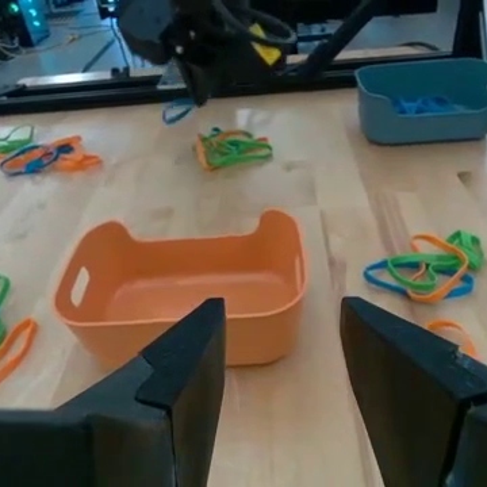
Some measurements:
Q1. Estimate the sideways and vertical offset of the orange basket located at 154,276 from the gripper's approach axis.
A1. 79 mm to the left / 84 mm down

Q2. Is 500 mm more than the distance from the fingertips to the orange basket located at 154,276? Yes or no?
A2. yes

